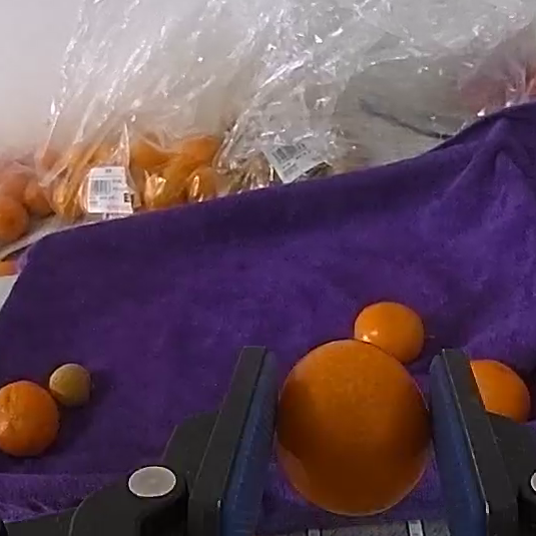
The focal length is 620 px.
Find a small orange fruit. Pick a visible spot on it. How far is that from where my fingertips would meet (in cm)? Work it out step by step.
Where the fingertips would meet: at (358, 380), depth ≈ 12.9 cm
Small orange fruit: at (389, 325), depth ≈ 28.4 cm
Ahead = object depth - fingertip depth = 28.4 - 12.9 = 15.5 cm
Right of the fingertips ≈ 1.6 cm
Down from the fingertips ≈ 1.7 cm
Total distance = sqrt(ahead^2 + right^2 + down^2) = sqrt(15.5^2 + 1.6^2 + 1.7^2) = 15.7 cm
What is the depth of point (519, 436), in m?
0.09
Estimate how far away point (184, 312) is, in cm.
35.9
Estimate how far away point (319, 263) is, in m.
0.37
